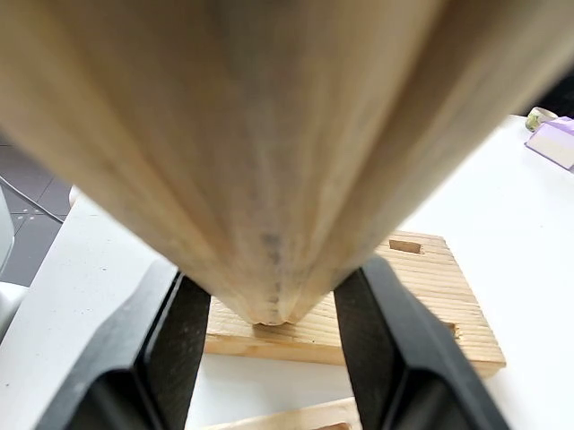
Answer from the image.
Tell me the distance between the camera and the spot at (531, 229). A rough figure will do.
about 33 centimetres
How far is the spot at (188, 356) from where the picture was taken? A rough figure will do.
about 7 centimetres
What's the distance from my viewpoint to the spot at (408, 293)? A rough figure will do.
about 7 centimetres
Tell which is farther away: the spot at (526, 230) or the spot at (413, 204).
the spot at (526, 230)
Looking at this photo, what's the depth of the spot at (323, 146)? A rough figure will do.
about 4 centimetres
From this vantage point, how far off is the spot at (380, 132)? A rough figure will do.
about 4 centimetres
